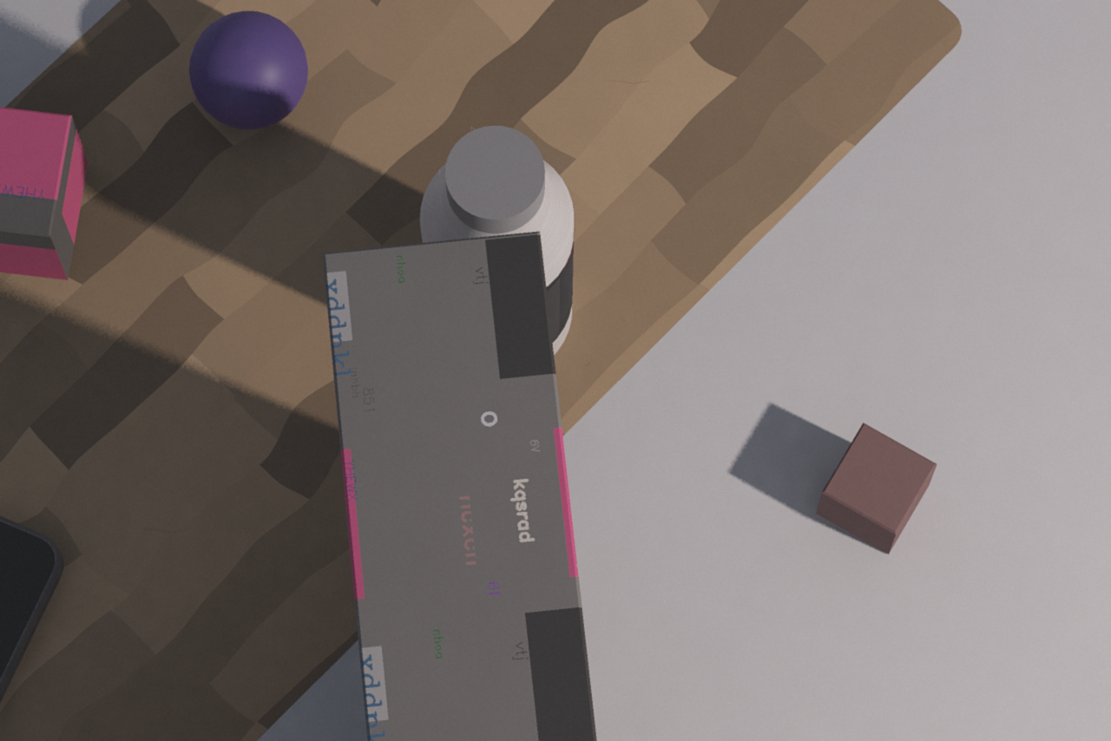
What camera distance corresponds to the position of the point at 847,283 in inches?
48.15

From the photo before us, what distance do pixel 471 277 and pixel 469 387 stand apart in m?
0.029

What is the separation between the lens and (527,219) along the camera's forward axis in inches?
43.28

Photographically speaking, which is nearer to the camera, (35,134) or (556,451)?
(556,451)

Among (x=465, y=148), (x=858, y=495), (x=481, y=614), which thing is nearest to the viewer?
(x=481, y=614)

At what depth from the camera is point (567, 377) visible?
1.213 meters

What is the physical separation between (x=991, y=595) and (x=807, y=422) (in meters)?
0.083

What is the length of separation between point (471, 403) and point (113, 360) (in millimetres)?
325

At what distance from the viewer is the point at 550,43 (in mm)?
1248

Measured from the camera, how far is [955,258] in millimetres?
1226

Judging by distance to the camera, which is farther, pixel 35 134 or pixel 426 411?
pixel 35 134

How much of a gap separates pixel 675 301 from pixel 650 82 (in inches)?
3.11

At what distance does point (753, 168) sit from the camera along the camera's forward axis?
123.5 cm

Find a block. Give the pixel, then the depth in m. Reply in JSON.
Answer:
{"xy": [876, 488], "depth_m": 1.174}

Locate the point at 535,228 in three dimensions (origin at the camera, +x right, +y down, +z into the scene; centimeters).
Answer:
(-0.6, -4.3, 111.0)

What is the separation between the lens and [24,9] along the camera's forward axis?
4.106 ft

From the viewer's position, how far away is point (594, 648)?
1186 mm

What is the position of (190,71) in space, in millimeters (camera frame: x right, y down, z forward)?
(-122, -100, 1218)
